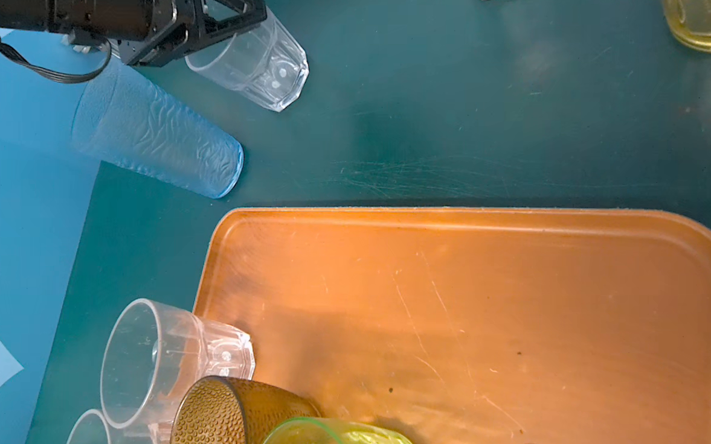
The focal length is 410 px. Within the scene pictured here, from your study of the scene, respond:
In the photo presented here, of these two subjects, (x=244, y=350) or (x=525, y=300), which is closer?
(x=525, y=300)

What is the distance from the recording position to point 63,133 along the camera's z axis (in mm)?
667

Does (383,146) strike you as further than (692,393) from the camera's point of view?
Yes

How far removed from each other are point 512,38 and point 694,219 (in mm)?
151

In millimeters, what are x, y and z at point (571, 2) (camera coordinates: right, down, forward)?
(132, -126, 267)

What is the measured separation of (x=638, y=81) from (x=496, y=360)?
0.159 meters

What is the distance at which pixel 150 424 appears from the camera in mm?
264

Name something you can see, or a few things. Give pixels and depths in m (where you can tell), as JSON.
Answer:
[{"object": "crinkled glass", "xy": [158, 134]}, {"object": "dimpled glass", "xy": [208, 441]}, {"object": "tray", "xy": [566, 348], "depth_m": 0.208}]

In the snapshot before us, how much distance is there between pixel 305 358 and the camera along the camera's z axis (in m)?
0.301

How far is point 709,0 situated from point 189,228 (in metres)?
0.446

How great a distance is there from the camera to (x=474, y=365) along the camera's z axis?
0.231m

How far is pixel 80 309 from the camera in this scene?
576 millimetres

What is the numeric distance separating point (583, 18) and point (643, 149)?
0.090 meters

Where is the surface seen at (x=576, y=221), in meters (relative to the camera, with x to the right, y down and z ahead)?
(0.114, 0.000, 0.220)

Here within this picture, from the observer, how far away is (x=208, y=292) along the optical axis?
1.282ft

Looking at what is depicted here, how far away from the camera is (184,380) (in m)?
0.274

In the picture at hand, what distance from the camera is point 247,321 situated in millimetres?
351

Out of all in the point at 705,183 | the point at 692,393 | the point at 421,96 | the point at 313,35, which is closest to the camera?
the point at 692,393
